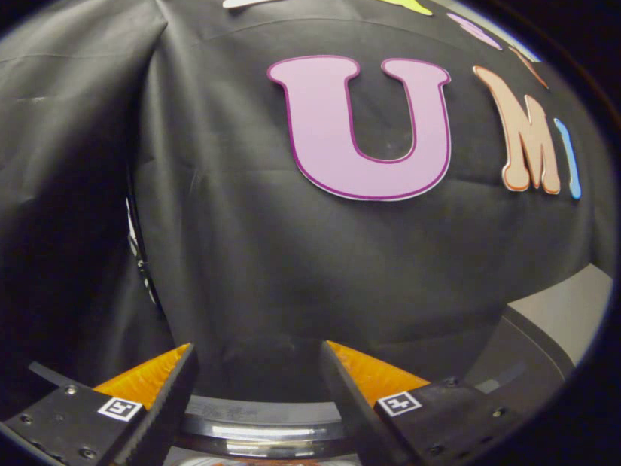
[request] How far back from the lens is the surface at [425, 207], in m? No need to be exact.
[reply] The surface at [425, 207] has a depth from the camera of 0.38 m.
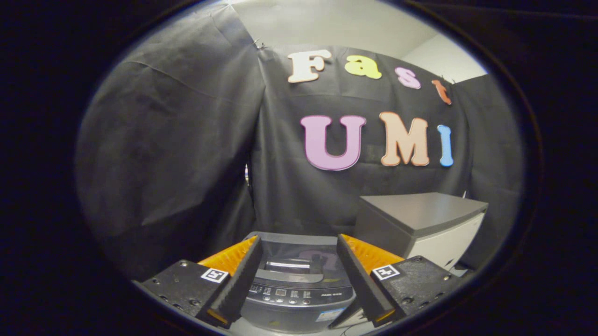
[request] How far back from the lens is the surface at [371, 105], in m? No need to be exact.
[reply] The surface at [371, 105] has a depth from the camera of 0.64 m.
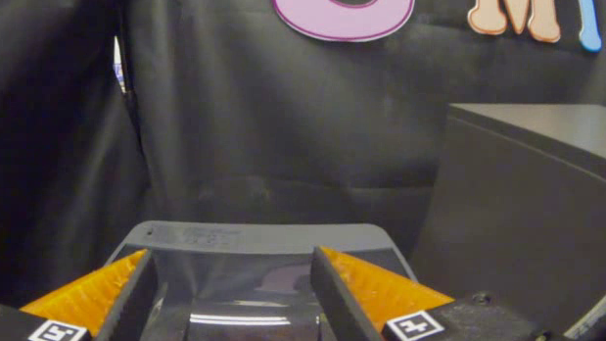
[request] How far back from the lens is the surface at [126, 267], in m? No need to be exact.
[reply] The surface at [126, 267] has a depth from the camera of 0.12 m.
